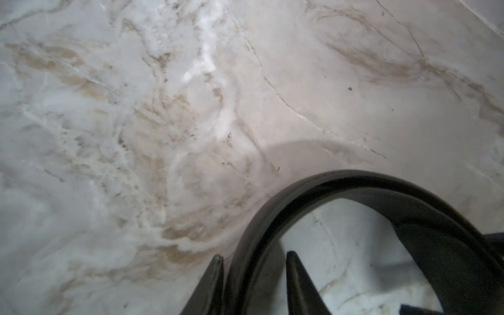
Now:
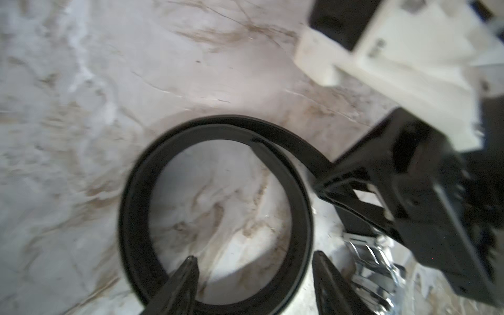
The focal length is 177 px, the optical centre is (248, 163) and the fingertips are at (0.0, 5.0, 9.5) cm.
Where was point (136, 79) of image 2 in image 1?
[267, 88]
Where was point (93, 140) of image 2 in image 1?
[193, 155]
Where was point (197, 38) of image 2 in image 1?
[353, 59]
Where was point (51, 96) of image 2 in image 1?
[158, 79]
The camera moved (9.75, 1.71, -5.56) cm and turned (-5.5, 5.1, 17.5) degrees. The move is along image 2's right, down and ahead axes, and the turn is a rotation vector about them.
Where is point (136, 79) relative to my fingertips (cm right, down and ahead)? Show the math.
Same point in image 1: (267, 88)
Lens distortion: small
With the camera's turn undone = (267, 88) rotated by (5.5, -5.1, -17.5) degrees = (225, 67)
Disparity in x = 225 - 136 = 89 px
Pixels from centre = 225 - 248 = -23 px
Depth = (focal length * move right - pixels from centre * move ahead) / disparity = (177 * 9.75 - (-23) * (-5.56)) / 89 = (1725.75 - 127.88) / 89 = 1597.87 / 89 = 18.0 cm
Right of the camera ≈ -11.5 cm
Down from the camera ≈ -8.1 cm
Offset = (right, down, depth) - fingertips = (-11.5, -8.1, 18.0) - (0.0, 5.0, 9.5) = (-11.5, -13.1, 8.5) cm
Between the fingers? no
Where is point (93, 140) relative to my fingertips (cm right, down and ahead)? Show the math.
Same point in image 1: (193, 155)
Lens distortion: small
With the camera's turn undone = (193, 155) rotated by (5.5, -5.1, -17.5) degrees = (173, 158)
Disparity in x = 173 - 93 = 80 px
Pixels from centre = 173 - 248 = -75 px
Depth = (focal length * move right - pixels from centre * move ahead) / disparity = (177 * 9.75 - (-75) * (-5.56)) / 80 = (1725.75 - 417) / 80 = 1308.75 / 80 = 16.4 cm
Right of the camera = (x - centre x) * depth / focal length = (93 - 248) * 16.4 / 177 = -14.4 cm
Down from the camera = (y - centre y) * depth / focal length = (140 - 163) * 16.4 / 177 = -2.1 cm
Offset = (right, down, depth) - fingertips = (-14.4, -2.1, 16.4) - (0.0, 5.0, 9.5) = (-14.4, -7.1, 6.9) cm
Between the fingers? no
